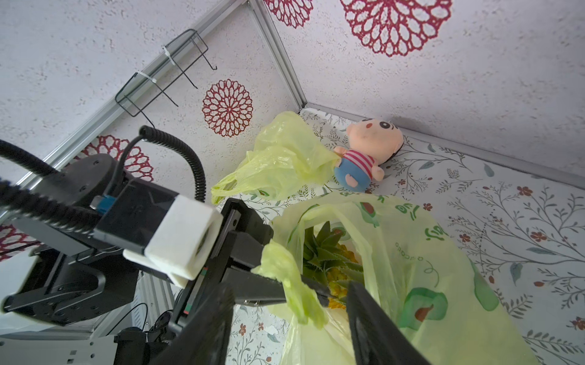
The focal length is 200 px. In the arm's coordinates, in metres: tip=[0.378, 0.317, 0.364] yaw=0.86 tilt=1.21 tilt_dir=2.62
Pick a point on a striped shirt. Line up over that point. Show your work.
Striped shirt: pixel (364, 161)
Going straight down, the gripper lands at: (383, 344)
Error right in the picture ≈ 0.050 m (as if seen from straight overhead; perspective puts the point's pixel left of the landing spot)
Error up in the picture ≈ 0.293 m
Picture right, in the arm's axes = (cos(yaw), sin(yaw)) = (cos(0.86), sin(0.86)) = (0.652, 0.758)
Picture up, in the arm's axes = (-sin(yaw), cos(yaw)) = (-0.758, 0.652)
Move = error right × picture right + error up × picture up = 0.050 × (0.652, 0.758) + 0.293 × (-0.758, 0.652) = (-0.189, 0.229) m
New position = tip + move = (0.378, 0.317) + (-0.189, 0.229) = (0.189, 0.546) m
Distance to move = √((-0.189)² + 0.229²) = 0.297 m
Lined up to begin with (within 0.02 m)? 0.297 ≥ 0.02, so no
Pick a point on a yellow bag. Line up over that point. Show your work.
Yellow bag: pixel (289, 161)
Going straight down, the gripper lands at: (383, 344)
Error right in the picture ≈ -0.111 m
Error up in the picture ≈ 0.322 m
Picture right, in the arm's axes = (cos(yaw), sin(yaw)) = (cos(0.86), sin(0.86)) = (0.652, 0.758)
Picture up, in the arm's axes = (-sin(yaw), cos(yaw)) = (-0.758, 0.652)
Move = error right × picture right + error up × picture up = -0.111 × (0.652, 0.758) + 0.322 × (-0.758, 0.652) = (-0.316, 0.126) m
New position = tip + move = (0.378, 0.317) + (-0.316, 0.126) = (0.062, 0.443) m
Distance to move = √((-0.316)² + 0.126²) = 0.340 m
Lined up to begin with (within 0.02 m)? 0.340 ≥ 0.02, so no
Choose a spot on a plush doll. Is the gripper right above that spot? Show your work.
Plush doll: pixel (376, 140)
Going straight down, the gripper lands at: (383, 344)
Error right in the picture ≈ 0.085 m (as if seen from straight overhead; perspective puts the point's pixel left of the landing spot)
Error up in the picture ≈ 0.323 m
Picture right, in the arm's axes = (cos(yaw), sin(yaw)) = (cos(0.86), sin(0.86)) = (0.652, 0.758)
Picture up, in the arm's axes = (-sin(yaw), cos(yaw)) = (-0.758, 0.652)
Move = error right × picture right + error up × picture up = 0.085 × (0.652, 0.758) + 0.323 × (-0.758, 0.652) = (-0.189, 0.275) m
New position = tip + move = (0.378, 0.317) + (-0.189, 0.275) = (0.189, 0.592) m
Distance to move = √((-0.189)² + 0.275²) = 0.334 m
Lined up (within 0.02 m)? 0.334 ≥ 0.02, so no
